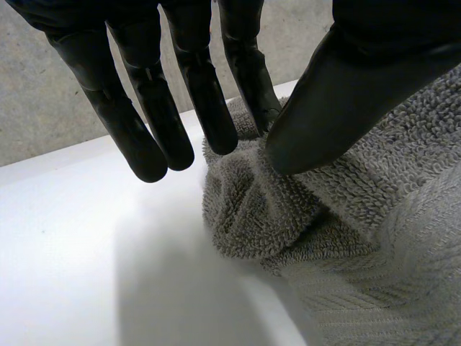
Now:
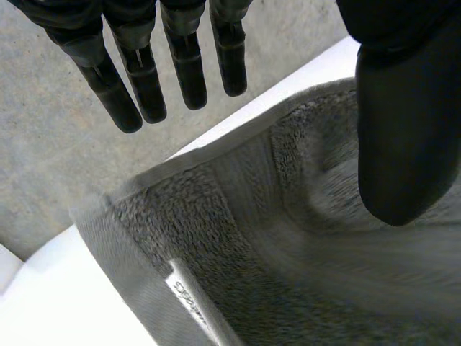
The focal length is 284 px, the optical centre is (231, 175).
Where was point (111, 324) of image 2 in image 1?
out of view
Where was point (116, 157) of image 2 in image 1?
[35, 125]
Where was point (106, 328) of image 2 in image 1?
out of view
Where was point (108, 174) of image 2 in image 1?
[22, 139]
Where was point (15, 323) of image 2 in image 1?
out of view
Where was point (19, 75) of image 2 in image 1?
out of view
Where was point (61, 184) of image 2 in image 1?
out of view
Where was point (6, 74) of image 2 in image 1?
out of view
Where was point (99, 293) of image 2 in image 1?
out of view
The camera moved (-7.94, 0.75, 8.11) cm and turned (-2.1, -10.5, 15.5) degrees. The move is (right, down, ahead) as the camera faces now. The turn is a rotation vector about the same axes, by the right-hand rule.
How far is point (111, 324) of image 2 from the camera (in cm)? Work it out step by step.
Same point in image 1: out of view, so can't triangulate
Estimated depth ~ 22.2 cm
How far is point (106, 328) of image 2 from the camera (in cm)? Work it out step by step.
Same point in image 1: out of view, so can't triangulate
Estimated depth ~ 22.2 cm
